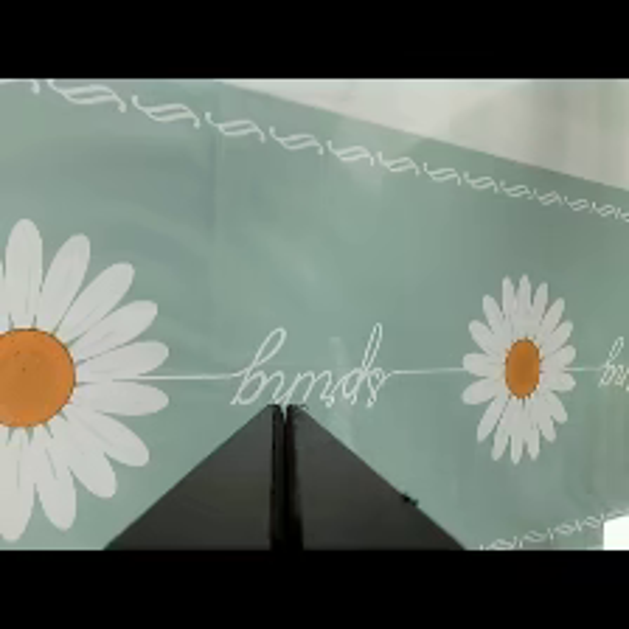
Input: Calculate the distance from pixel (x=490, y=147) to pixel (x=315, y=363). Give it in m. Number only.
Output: 0.191
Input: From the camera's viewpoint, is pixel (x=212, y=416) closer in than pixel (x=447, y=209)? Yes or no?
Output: Yes
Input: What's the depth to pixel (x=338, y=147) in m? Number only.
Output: 0.355
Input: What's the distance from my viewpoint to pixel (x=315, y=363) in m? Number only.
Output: 0.348
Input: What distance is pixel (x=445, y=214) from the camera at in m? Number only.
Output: 0.405
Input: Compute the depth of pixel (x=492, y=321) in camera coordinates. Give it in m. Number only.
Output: 0.432
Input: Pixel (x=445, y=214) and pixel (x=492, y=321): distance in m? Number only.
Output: 0.079
